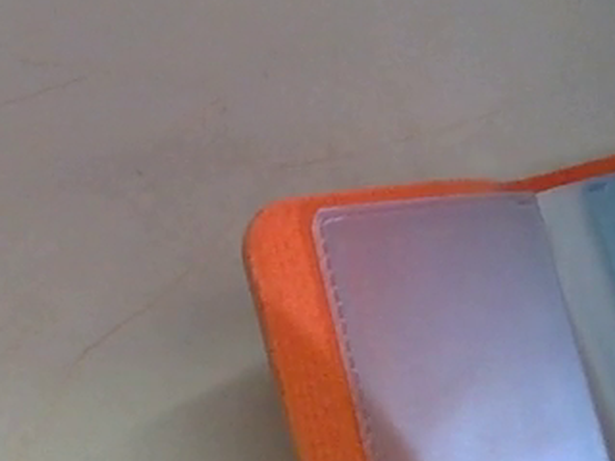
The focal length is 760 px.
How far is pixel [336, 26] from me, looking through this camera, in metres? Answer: 0.154 metres.
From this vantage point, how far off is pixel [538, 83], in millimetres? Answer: 162 millimetres.
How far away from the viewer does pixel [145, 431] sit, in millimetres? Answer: 128 millimetres.
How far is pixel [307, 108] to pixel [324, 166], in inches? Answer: 0.5 inches.
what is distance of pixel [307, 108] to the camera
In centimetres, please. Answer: 14.8 centimetres.
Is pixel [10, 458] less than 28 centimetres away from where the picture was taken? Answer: Yes.
